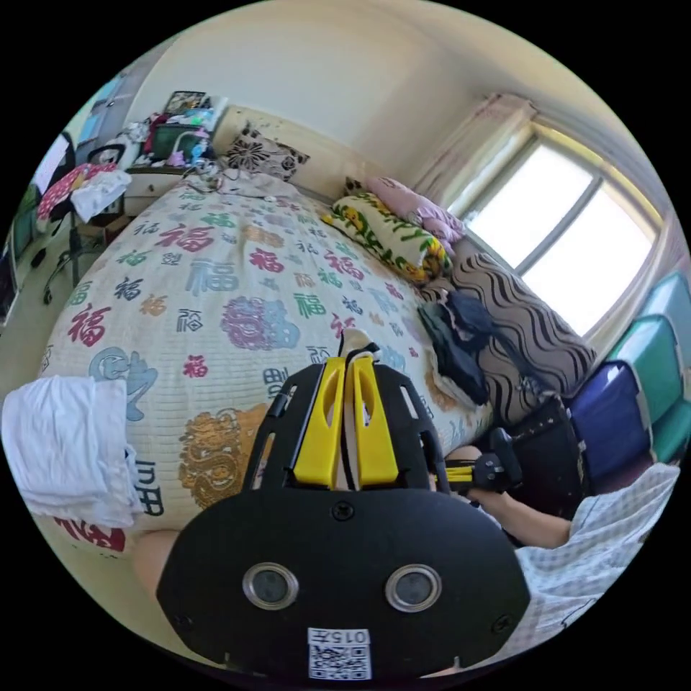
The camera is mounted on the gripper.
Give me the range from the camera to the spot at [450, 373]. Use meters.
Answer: about 0.83 meters
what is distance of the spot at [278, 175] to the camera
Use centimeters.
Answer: about 139 centimeters
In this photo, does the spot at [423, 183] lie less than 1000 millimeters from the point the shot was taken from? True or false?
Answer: false
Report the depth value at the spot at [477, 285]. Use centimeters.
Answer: about 130 centimeters
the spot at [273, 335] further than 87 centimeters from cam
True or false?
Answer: false
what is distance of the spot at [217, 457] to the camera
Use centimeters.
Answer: about 30 centimeters
